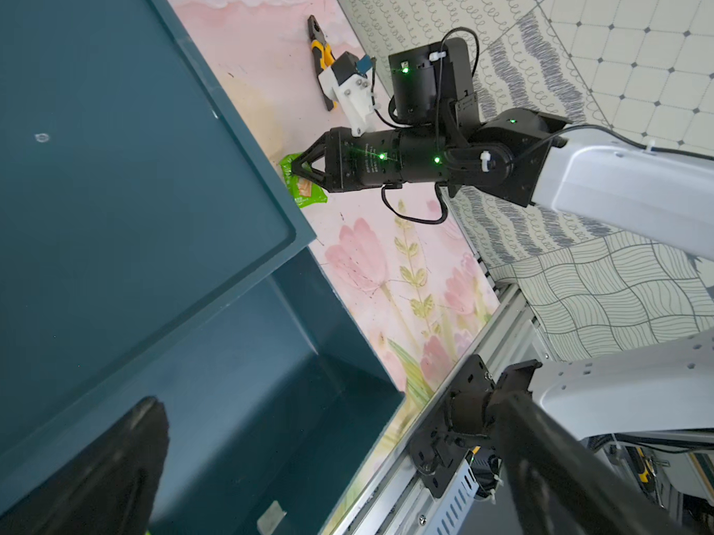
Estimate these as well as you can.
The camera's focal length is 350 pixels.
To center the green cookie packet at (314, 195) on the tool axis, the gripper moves 1.0 inches left and 4.1 inches down.
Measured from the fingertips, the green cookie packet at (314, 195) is 15.4 inches away.
